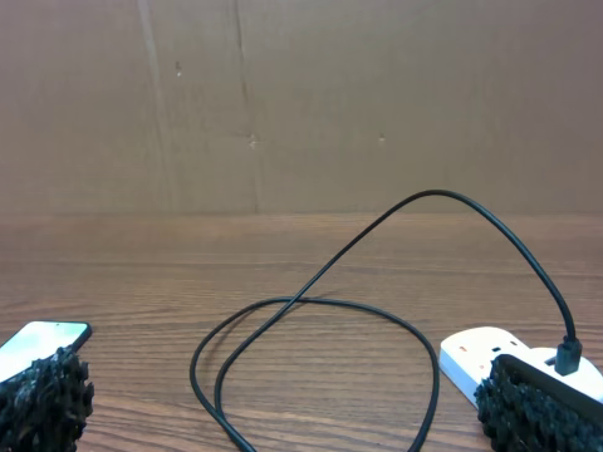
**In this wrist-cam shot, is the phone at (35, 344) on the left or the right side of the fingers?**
The answer is left.

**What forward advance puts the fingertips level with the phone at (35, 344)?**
About 23.4 centimeters.

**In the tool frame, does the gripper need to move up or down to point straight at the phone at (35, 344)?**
You'd move down.

